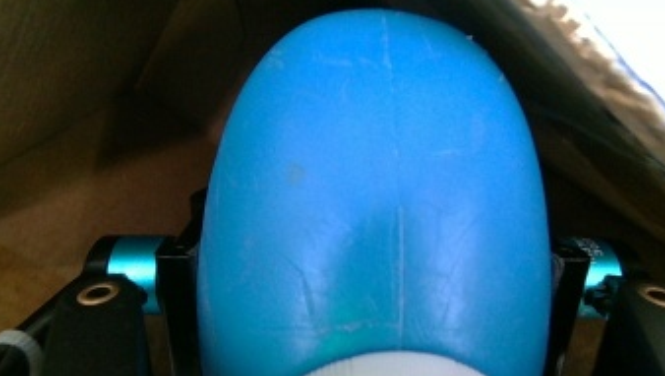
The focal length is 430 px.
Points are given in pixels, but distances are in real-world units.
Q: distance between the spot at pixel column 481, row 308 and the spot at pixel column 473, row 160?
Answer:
My estimate is 2.3 cm.
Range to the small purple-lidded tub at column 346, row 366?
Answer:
No small purple-lidded tub in view, so I can't say.
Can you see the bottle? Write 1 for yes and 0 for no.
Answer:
1
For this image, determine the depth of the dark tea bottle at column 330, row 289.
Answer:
I can't find the dark tea bottle in this picture.
